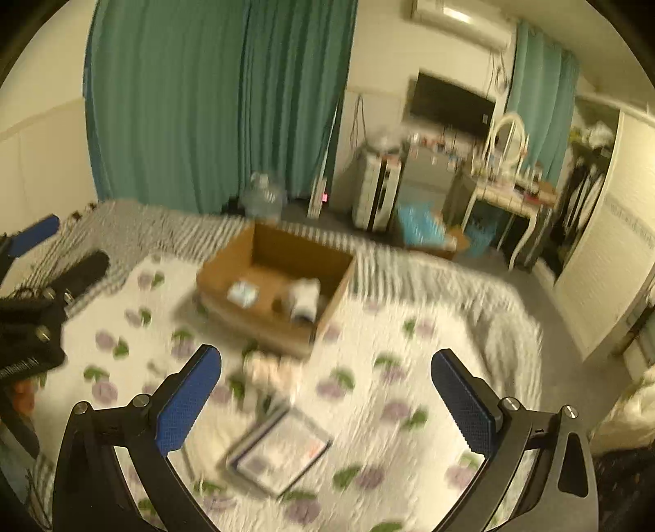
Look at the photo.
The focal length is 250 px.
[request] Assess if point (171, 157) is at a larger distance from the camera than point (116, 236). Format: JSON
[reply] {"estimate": true}
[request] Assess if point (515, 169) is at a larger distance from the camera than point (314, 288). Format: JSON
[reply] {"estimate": true}
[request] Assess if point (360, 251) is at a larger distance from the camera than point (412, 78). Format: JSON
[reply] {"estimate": false}
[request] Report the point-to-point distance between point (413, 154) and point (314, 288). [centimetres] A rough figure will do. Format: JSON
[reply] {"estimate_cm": 157}
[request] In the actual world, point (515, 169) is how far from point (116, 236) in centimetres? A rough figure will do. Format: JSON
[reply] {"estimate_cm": 274}
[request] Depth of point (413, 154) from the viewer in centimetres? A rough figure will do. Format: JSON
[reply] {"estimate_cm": 158}
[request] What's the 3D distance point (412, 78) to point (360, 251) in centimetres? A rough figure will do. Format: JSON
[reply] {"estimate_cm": 185}
